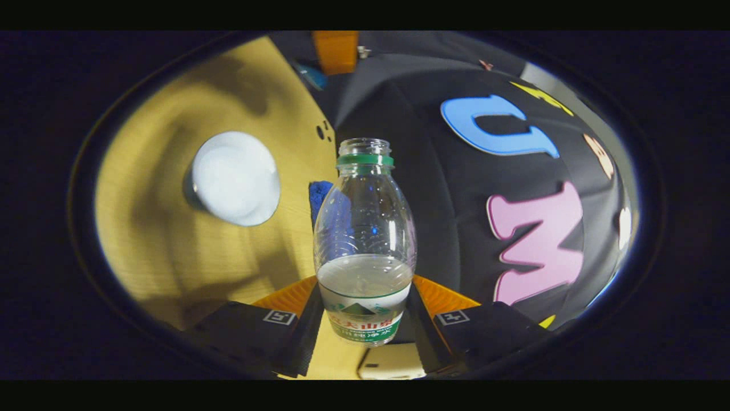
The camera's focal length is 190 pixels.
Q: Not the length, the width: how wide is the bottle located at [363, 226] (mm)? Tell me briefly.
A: roughly 61 mm
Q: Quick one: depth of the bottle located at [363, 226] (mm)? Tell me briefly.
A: Roughly 99 mm.
